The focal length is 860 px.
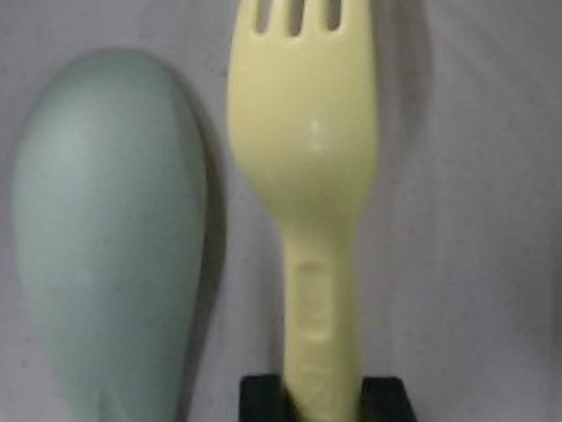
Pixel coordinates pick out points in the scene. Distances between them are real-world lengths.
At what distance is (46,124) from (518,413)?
0.101m

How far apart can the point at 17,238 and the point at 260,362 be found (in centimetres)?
5.1

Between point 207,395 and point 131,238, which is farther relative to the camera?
point 207,395

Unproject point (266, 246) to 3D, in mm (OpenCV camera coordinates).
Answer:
(-3, 6, 162)

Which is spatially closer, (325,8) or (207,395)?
(325,8)

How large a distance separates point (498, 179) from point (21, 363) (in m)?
0.097

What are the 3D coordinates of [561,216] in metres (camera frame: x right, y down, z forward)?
(0.050, 0.001, 0.154)

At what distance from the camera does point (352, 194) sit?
0.145m

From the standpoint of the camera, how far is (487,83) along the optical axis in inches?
5.93

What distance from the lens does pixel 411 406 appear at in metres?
0.166

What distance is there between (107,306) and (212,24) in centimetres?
5.4

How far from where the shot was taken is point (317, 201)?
14.5cm

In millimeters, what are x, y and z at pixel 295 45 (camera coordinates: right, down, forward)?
(3, -28, 143)

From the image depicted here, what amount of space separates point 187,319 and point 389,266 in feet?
0.127

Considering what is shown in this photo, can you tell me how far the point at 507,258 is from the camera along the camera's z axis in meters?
0.159

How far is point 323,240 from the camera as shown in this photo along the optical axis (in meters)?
0.146

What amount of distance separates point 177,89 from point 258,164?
0.022 meters

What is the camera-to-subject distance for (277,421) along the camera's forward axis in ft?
0.474

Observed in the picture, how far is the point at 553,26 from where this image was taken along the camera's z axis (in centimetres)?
13.7

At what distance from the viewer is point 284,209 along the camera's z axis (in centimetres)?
14.6
